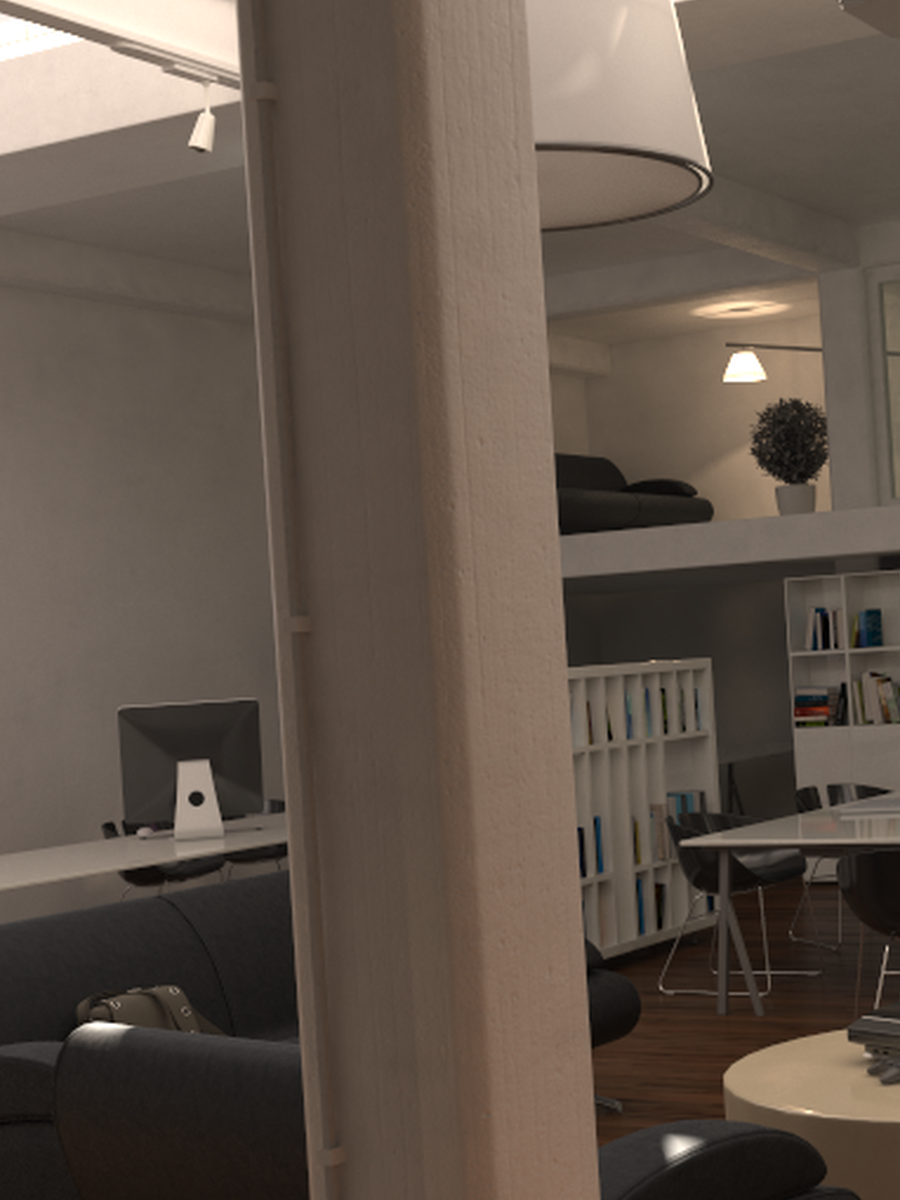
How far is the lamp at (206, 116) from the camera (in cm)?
1046.9
